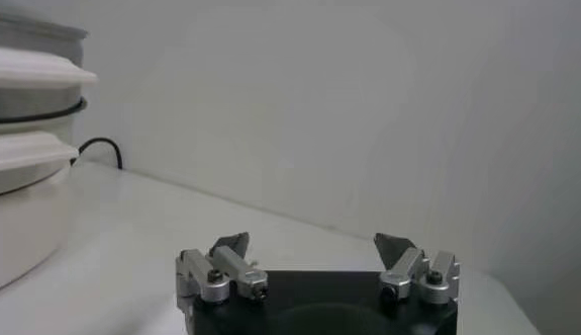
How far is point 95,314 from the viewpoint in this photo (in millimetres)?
283

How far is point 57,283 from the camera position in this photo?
30.6 cm

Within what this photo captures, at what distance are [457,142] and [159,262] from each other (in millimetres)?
411

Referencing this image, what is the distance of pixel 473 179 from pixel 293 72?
0.300 m

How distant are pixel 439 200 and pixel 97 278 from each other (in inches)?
17.25

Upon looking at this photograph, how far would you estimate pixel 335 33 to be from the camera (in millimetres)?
459

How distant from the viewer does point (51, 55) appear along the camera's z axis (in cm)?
25.5

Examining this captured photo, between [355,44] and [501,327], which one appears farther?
[355,44]

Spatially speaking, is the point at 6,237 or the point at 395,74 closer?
the point at 6,237

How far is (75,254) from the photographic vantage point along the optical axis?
351 millimetres

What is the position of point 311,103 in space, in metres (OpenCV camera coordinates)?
(0.032, -0.095, 0.490)

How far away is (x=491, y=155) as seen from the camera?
448 millimetres

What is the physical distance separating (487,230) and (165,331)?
44.3 centimetres

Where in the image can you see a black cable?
[100, 140]

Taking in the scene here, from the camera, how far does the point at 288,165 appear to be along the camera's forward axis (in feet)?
1.709

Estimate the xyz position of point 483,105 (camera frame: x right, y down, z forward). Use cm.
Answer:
(26.0, -8.3, 43.6)

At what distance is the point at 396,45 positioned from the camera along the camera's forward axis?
444 mm

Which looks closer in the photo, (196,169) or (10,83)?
(10,83)
